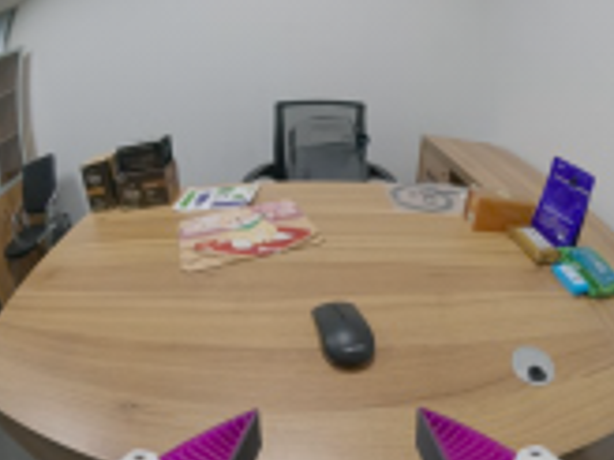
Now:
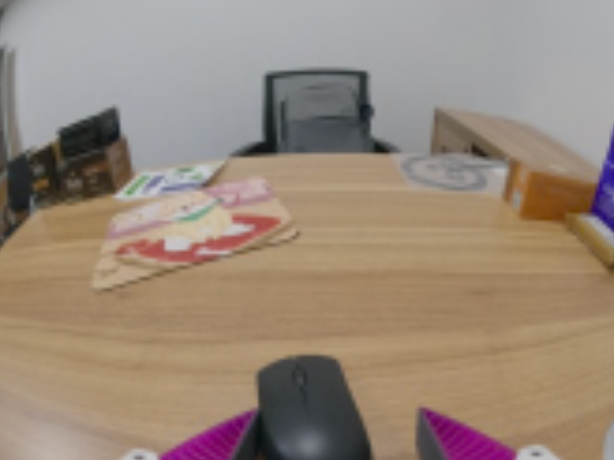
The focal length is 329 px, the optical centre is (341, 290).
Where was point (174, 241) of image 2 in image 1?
[238, 242]
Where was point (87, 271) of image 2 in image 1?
[173, 259]
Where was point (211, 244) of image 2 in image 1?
[266, 245]
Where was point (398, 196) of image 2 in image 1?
[387, 216]
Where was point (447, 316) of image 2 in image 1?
[414, 286]
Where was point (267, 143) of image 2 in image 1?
[277, 166]
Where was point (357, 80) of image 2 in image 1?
[355, 110]
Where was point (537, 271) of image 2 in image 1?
[477, 264]
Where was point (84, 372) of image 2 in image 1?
[192, 318]
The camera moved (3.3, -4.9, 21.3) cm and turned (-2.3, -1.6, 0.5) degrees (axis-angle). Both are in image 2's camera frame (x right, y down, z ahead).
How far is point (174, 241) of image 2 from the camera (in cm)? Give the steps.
In image 1: (238, 242)
Lens distortion: too large to triangulate
Estimated depth ≈ 36.0 cm
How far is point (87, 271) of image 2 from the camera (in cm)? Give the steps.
In image 1: (173, 259)
Lens distortion: too large to triangulate
Estimated depth ≈ 31.7 cm
